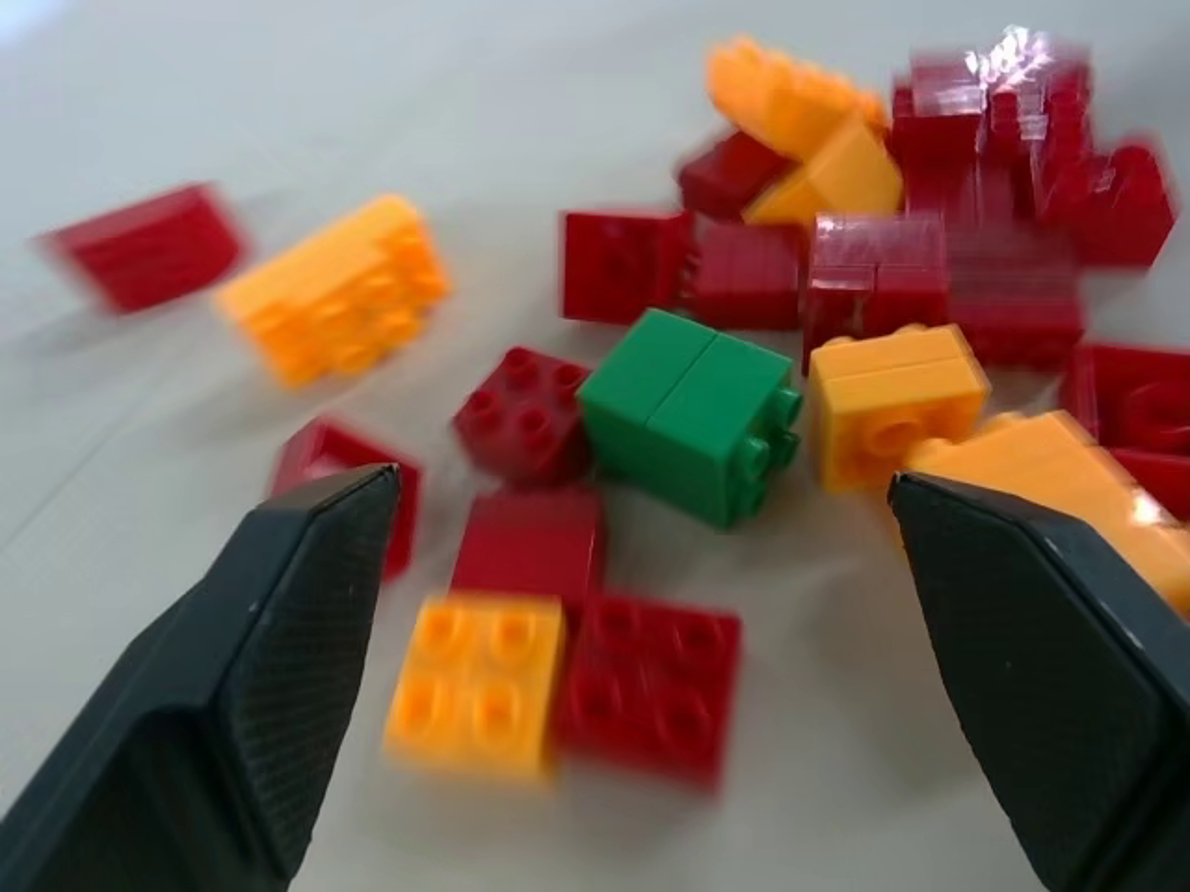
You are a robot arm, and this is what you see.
For an observer opposite the camera and looking at it, does the orange brick at (1044, 459) appear to the left of the block at (517, 426)?
Yes.
Turning the photo upside down by flipping it top to bottom, on which side would the orange brick at (1044, 459) appear, left or right?
Right.
